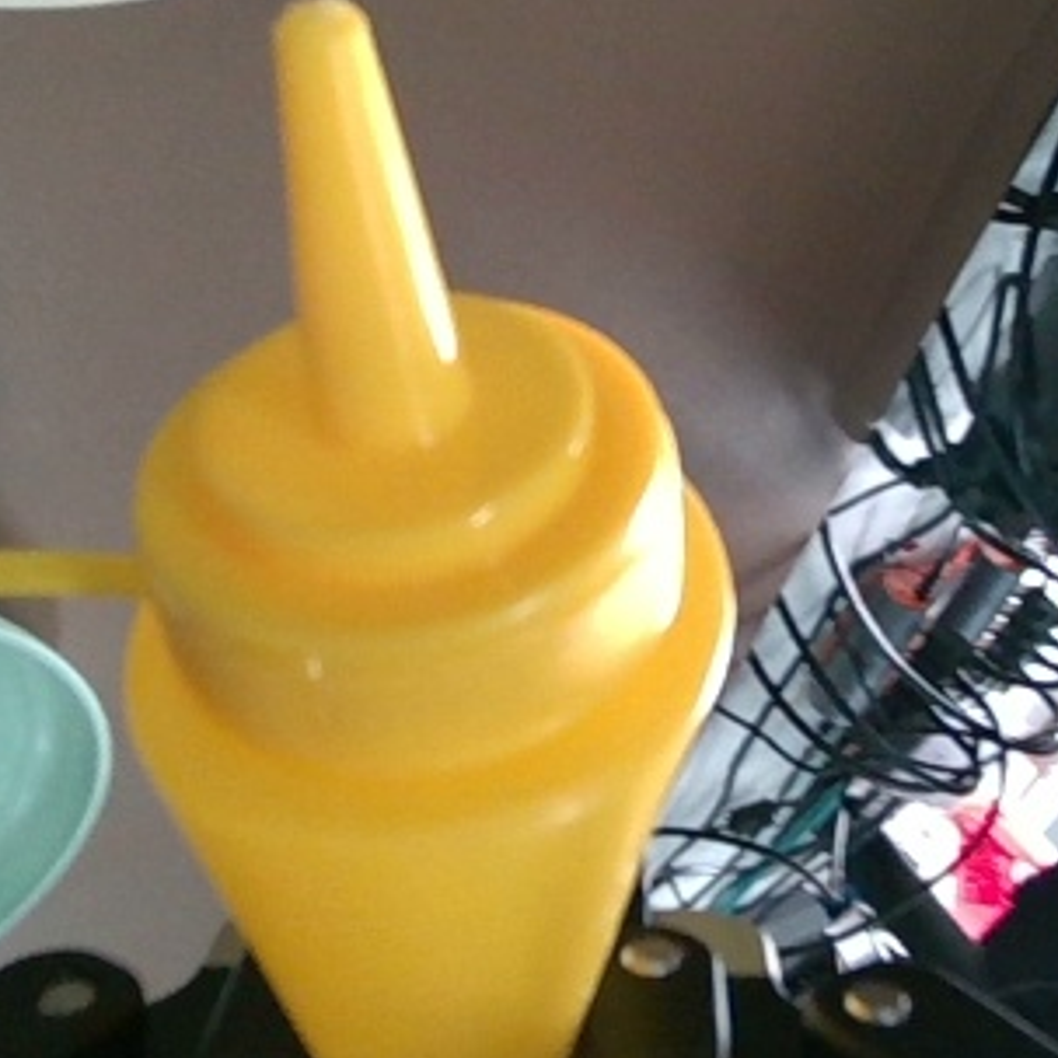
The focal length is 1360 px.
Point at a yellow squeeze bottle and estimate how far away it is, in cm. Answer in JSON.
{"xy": [427, 658], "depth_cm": 8.3}
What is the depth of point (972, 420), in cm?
56.8
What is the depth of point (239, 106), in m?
0.284
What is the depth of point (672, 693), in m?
0.094
